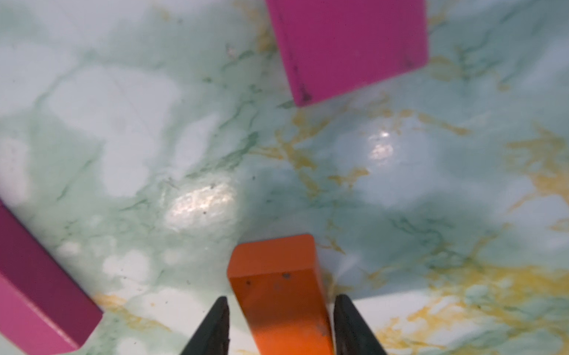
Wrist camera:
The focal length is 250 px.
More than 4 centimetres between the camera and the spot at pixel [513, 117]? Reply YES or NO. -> YES
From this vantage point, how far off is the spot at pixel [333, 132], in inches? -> 2.9 inches
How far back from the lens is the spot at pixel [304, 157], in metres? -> 0.076 metres
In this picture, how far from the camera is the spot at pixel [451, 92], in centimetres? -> 6.7 centimetres
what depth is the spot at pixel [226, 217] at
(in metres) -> 0.087 metres
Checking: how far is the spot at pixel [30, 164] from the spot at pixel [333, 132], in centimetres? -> 10.0 centimetres
